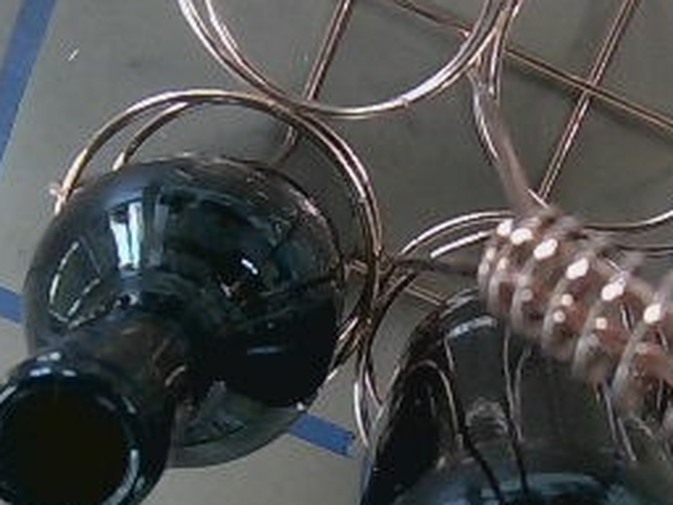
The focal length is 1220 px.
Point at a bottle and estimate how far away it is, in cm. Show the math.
Position in the image: (185, 280)
Edge pixels: (26, 306), (314, 395)
Size in the image = sqrt((314 - 26)^2 + (395 - 306)^2) = 301 px
Actual size: about 6.7 cm
Distance = focal length * actual size / size in the image = 1220 * 6.7 / 301 = 27.2 cm
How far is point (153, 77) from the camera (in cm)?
41.3
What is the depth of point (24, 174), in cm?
42.0
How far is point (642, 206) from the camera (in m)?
0.431
